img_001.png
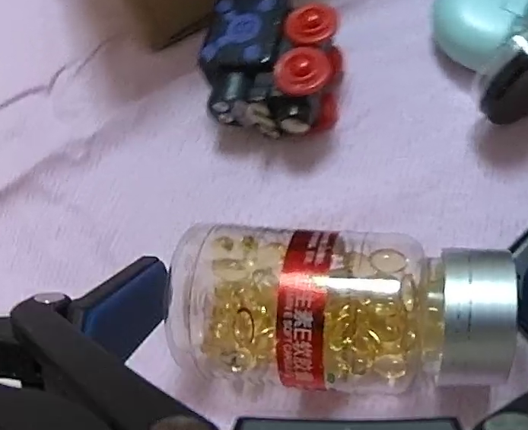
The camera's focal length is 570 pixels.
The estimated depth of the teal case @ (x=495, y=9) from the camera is 18.7 cm.
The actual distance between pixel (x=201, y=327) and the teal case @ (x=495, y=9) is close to 15.2 cm.
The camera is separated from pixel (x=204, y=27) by 23.8 cm.
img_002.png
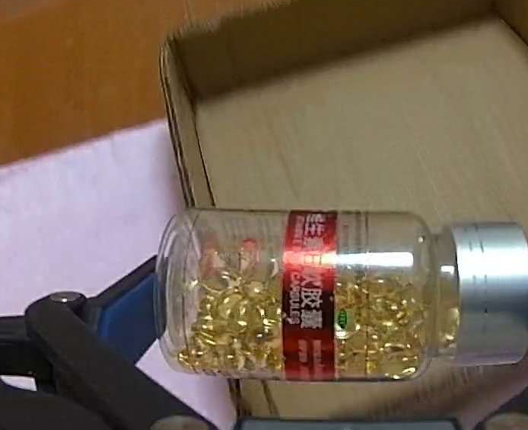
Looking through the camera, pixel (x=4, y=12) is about 50.4 cm away.
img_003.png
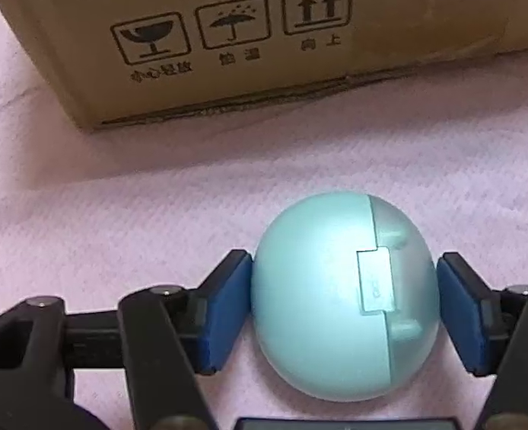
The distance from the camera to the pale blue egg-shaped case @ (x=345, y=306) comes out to 13.5 cm.
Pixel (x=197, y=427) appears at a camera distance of 6.8 cm.
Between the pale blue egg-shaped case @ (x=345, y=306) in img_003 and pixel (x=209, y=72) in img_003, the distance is 8.4 cm.
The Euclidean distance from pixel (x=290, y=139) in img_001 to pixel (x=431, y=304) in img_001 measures 10.0 cm.
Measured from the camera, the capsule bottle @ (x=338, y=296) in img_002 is 12.3 cm away.
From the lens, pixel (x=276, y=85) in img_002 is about 37.6 cm away.
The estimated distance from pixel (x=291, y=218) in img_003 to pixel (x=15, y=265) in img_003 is 9.4 cm.
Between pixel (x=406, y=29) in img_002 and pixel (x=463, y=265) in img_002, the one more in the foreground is pixel (x=463, y=265) in img_002.
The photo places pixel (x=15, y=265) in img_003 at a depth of 17.4 cm.
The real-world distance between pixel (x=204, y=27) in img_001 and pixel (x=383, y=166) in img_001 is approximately 10.3 cm.
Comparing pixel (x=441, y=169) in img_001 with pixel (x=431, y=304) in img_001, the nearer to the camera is pixel (x=431, y=304) in img_001.
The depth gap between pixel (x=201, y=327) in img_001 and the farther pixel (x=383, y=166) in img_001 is 6.0 cm.
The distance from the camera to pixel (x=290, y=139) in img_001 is 20.8 cm.
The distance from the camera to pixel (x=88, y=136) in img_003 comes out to 19.1 cm.
